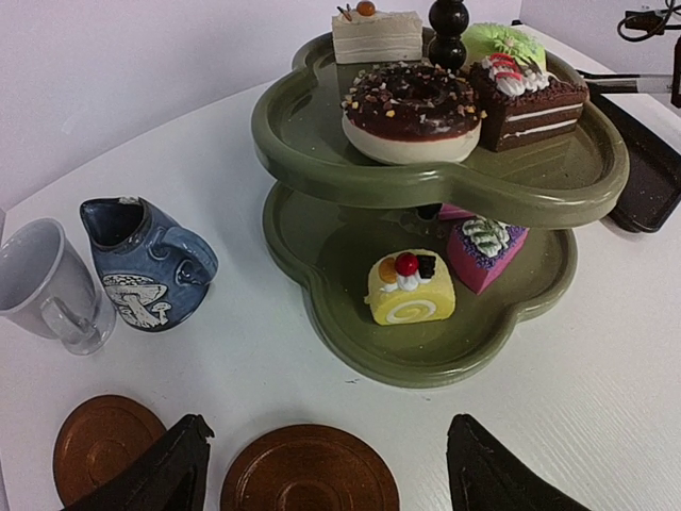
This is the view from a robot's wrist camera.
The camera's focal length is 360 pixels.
You're looking through the wrist camera. How would you move to aim straight at the chocolate slice near 527,101? Report lengths in centimeters. Round it. Say it as you would aloud.

ten centimetres to the right / nine centimetres up

Please say whether the yellow roll near 410,287 lies to the right of the robot's hand. Return a boolean.

true

If the gripper were to line up with the chocolate doughnut near 412,106, would it shift left or right?

right

Give me the fingertip distance to the pink cake near 486,250. Report lengths in centimeters. Round it. Say it as you would aloud.

twenty centimetres

